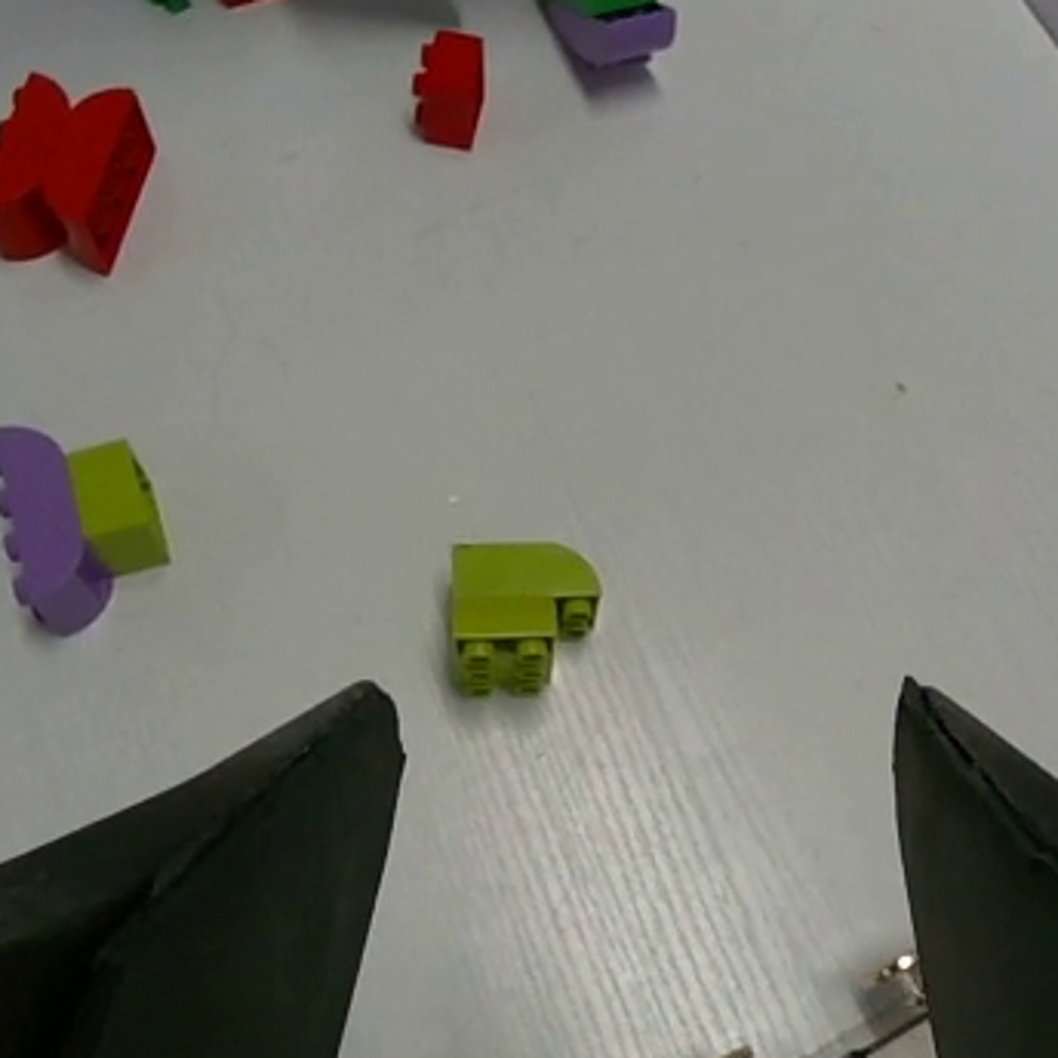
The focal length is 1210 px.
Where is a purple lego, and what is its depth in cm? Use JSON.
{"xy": [63, 579], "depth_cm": 36.7}
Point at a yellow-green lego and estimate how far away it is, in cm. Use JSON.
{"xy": [521, 595], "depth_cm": 37.7}
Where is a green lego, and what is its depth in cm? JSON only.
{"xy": [112, 484], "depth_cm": 38.2}
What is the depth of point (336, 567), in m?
0.413
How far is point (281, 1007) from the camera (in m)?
0.108
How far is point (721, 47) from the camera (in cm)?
53.7
